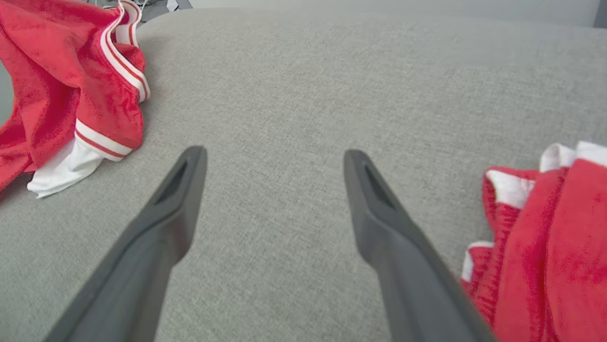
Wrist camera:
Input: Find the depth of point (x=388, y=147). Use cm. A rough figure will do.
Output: Its depth is about 23 centimetres.
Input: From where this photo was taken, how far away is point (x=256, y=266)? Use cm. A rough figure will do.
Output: 21 centimetres or so.
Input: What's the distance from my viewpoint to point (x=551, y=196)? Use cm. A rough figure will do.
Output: That's 14 centimetres.
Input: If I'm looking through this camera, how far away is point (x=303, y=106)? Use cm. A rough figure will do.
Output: 27 centimetres.
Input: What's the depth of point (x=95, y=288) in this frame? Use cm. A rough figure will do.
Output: About 6 centimetres.
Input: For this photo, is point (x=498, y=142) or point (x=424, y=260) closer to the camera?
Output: Point (x=424, y=260) is closer to the camera.
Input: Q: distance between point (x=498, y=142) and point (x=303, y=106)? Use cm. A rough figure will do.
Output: They're about 13 centimetres apart.
